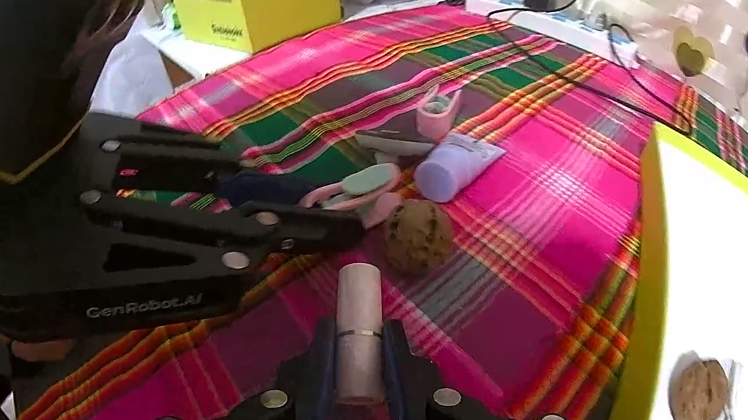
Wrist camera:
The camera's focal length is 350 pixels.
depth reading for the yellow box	331mm
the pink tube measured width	15mm
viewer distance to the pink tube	117mm
